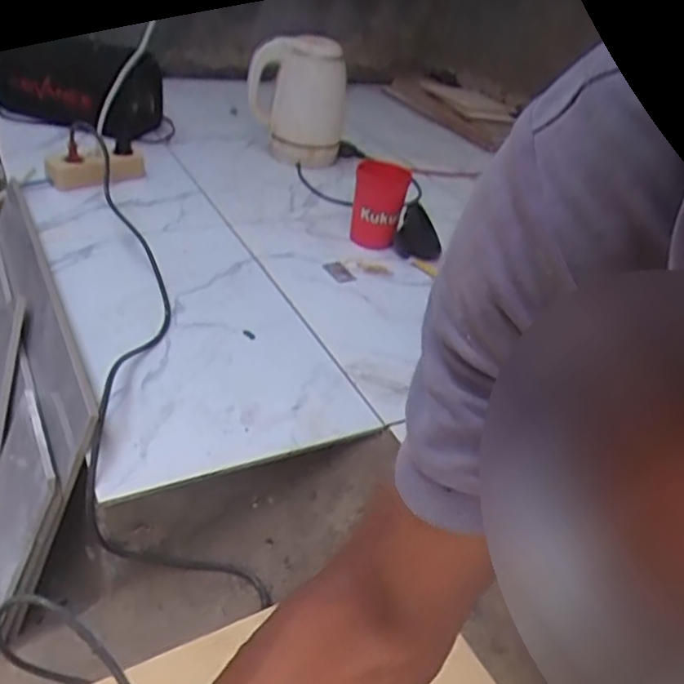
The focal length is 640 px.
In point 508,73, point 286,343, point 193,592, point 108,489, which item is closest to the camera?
point 108,489

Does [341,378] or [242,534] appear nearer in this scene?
[242,534]

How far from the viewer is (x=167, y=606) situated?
64.4 centimetres

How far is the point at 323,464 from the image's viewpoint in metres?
0.707

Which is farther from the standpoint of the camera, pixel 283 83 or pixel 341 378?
pixel 283 83

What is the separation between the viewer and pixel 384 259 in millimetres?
1063

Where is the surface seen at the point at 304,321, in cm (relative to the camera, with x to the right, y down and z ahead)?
(-5.1, -2.8, 85.8)

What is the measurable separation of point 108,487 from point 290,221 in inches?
25.88

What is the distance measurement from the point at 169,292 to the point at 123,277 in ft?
0.273

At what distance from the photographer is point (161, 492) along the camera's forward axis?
61.2 cm

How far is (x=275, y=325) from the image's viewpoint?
84.1 centimetres

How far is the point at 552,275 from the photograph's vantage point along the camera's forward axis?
0.725 ft

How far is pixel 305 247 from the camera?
3.434ft

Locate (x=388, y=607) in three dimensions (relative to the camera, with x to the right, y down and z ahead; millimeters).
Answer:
(22, 127, 308)

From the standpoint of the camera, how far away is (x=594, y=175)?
0.701ft

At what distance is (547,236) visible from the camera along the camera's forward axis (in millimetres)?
222

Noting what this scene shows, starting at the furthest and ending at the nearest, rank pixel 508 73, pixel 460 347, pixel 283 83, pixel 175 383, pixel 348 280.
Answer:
pixel 508 73
pixel 283 83
pixel 348 280
pixel 175 383
pixel 460 347

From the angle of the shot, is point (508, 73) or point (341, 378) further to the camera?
point (508, 73)

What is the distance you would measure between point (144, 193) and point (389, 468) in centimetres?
66.5

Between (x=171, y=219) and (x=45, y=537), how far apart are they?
582 millimetres

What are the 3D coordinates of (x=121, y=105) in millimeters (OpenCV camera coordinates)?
(-398, -426, 1163)

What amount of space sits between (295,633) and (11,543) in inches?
18.55

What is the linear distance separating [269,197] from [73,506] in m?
0.701
